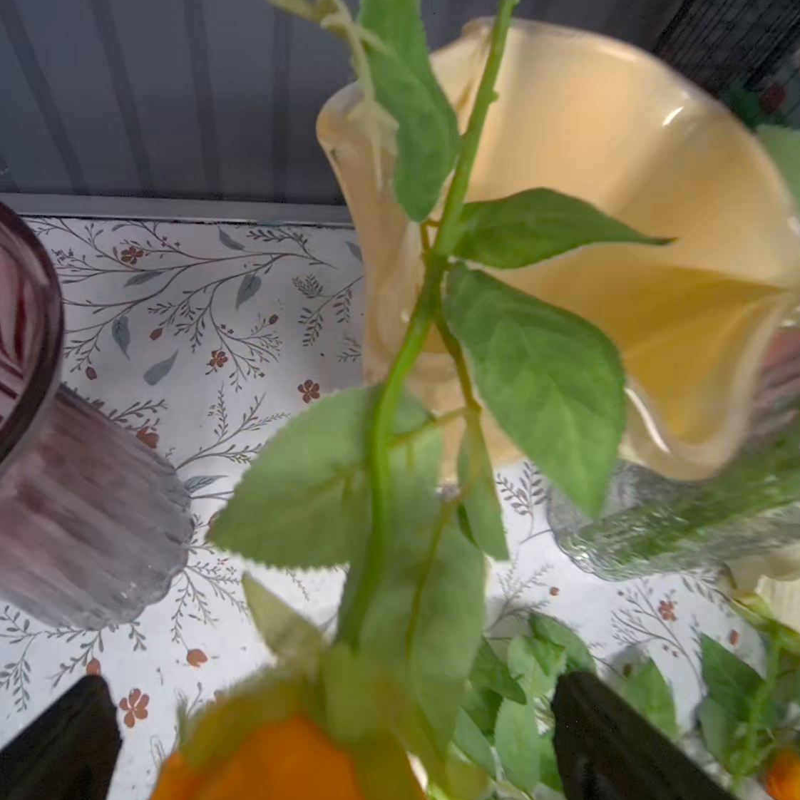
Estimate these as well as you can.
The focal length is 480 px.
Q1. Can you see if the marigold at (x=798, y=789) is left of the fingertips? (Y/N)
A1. N

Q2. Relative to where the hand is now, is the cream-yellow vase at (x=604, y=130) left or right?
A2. right

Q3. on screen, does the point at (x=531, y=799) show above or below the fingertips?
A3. below

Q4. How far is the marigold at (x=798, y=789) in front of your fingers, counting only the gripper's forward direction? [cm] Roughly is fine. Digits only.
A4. 9

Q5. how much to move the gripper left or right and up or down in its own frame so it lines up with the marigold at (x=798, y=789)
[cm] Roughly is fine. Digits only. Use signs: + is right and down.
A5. (26, 20)

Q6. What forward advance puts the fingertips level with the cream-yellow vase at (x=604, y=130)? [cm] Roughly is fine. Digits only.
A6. 13

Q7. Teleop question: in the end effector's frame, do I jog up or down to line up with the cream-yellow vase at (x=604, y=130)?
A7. up

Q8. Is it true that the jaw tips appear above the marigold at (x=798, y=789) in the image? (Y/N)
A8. Y

